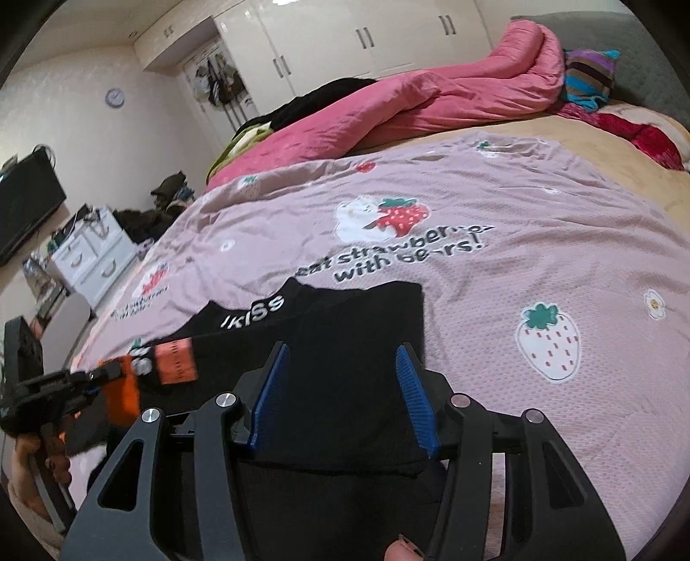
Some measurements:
Comparing the point at x=414, y=313 with the point at x=496, y=358, the object at greater depth is the point at x=414, y=313.
As for the point at x=279, y=362 and the point at x=507, y=375, the farther away is the point at x=507, y=375.
The point at x=231, y=81 appears at a camera distance of 215.1 cm.
The nearer to the camera, of the point at x=208, y=250 and the point at x=494, y=311, is the point at x=494, y=311.
As the crow flies, the point at x=279, y=362 to the point at x=414, y=313 is 15.1 cm.
